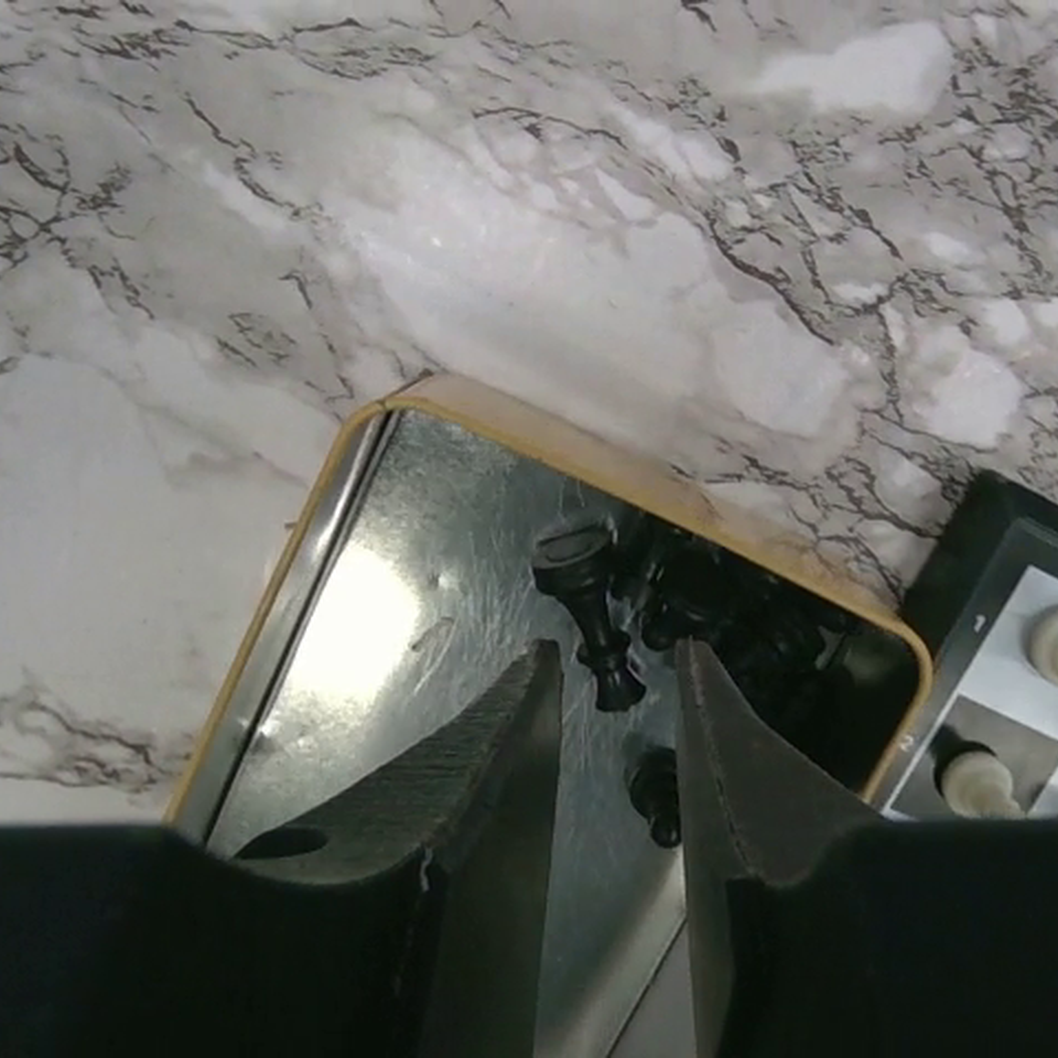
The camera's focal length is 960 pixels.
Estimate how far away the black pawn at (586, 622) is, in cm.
21.5
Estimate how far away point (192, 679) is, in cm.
21.6
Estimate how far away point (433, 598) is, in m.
0.213
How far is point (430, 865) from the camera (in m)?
0.066
